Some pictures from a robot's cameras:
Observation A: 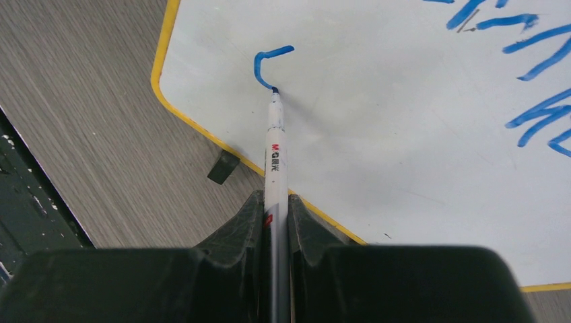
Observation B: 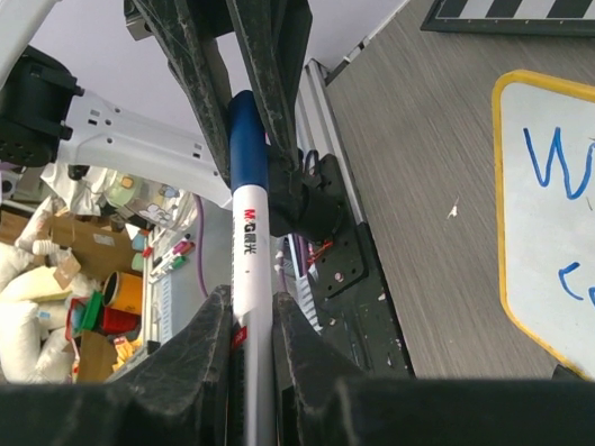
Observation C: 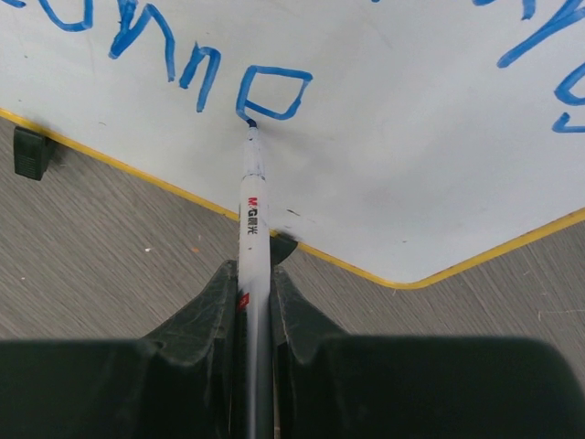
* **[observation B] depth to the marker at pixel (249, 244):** 12.4 cm
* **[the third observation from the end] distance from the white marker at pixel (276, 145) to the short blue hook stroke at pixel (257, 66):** 5.3 cm
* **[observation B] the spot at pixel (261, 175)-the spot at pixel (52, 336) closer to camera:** The spot at pixel (261, 175)
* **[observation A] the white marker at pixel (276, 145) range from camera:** 13.4 cm
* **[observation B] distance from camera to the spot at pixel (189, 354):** 8.8 cm
